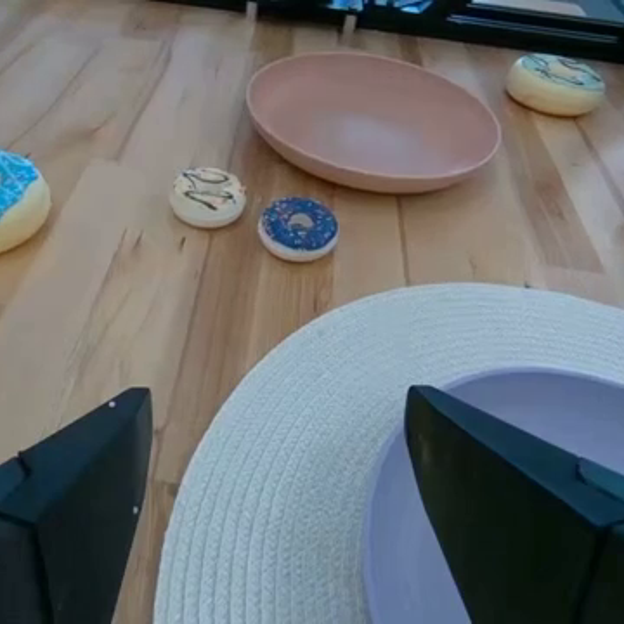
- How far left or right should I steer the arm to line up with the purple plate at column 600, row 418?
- Right 15.9 cm.
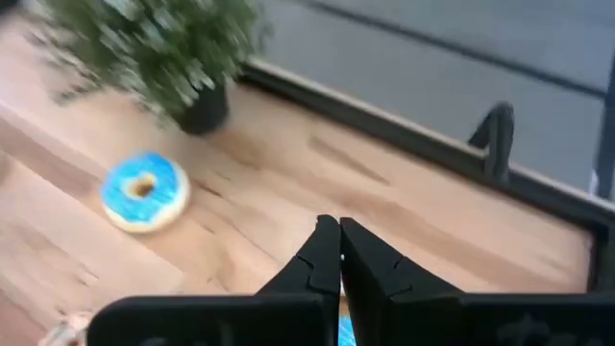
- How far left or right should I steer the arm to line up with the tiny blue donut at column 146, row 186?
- Left 17.1 cm.
